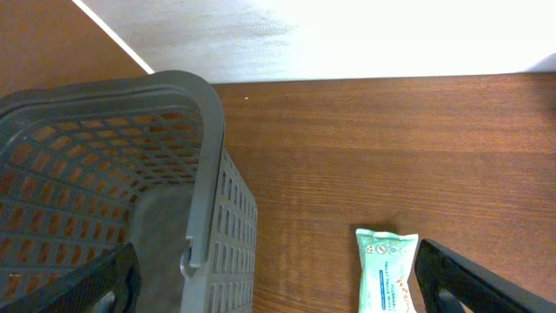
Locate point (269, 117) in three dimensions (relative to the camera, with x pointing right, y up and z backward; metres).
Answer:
(-0.020, 0.079, -0.567)

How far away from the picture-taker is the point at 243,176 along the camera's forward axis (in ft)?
1.728

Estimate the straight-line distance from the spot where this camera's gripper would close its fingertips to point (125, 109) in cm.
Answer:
25.9

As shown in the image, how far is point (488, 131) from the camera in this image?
45.9 cm

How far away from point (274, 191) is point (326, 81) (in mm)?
248

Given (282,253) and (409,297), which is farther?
(282,253)

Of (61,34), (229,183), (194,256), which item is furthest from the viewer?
(61,34)

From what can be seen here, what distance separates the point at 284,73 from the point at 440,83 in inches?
11.60

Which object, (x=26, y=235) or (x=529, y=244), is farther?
(x=529, y=244)

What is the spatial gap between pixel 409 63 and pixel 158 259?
1.846ft

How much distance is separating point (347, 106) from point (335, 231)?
0.235 meters

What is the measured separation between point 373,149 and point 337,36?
0.202 meters

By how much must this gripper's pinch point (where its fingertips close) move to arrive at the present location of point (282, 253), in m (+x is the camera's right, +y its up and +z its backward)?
(0.006, -0.122, -0.361)

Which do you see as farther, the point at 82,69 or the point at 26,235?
the point at 82,69

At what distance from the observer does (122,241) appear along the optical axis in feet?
1.594

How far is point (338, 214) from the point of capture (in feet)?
1.514

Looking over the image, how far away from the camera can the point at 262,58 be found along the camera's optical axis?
54.8 cm

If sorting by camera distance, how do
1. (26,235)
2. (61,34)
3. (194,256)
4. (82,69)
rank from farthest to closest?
(82,69), (61,34), (26,235), (194,256)

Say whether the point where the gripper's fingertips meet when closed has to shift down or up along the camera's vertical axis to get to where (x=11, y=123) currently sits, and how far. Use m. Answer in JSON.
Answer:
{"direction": "up", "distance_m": 0.069}

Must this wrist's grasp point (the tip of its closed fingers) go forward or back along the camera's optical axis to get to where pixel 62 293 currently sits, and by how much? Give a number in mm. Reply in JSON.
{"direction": "back", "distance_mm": 33}

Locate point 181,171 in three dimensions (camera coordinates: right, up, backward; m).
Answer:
(-0.163, -0.024, -0.468)

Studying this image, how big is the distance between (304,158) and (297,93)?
0.478 feet

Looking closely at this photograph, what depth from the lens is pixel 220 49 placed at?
538 millimetres

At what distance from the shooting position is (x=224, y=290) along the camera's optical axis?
27.8 centimetres

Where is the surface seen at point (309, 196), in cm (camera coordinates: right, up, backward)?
(5.2, -6.8, -48.4)

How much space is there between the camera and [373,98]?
0.530m

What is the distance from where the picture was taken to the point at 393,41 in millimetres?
463
